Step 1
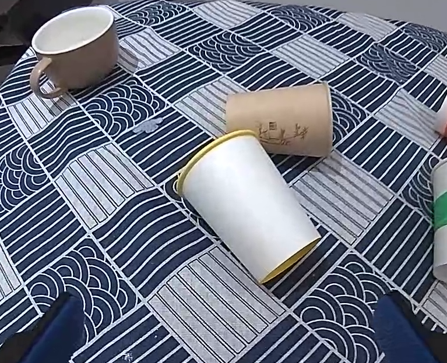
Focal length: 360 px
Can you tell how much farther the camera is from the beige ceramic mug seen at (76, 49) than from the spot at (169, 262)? Around 7.1 cm
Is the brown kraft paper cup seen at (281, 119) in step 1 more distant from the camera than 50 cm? No
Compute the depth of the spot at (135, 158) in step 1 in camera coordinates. Around 32.5 cm
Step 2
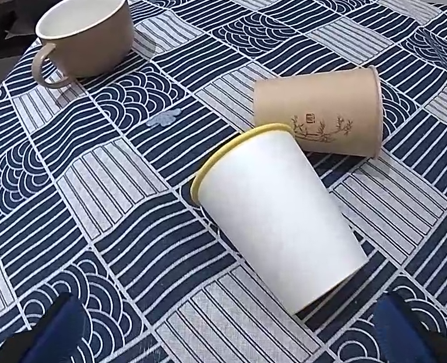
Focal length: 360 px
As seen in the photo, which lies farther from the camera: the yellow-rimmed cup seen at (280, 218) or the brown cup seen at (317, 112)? The brown cup
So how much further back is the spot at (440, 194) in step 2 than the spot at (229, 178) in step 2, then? Around 5.1 cm
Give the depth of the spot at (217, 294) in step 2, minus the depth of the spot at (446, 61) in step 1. -22.3 cm
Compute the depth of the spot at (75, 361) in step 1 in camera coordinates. Around 21.8 cm
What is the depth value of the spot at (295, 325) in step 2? Around 19.6 cm
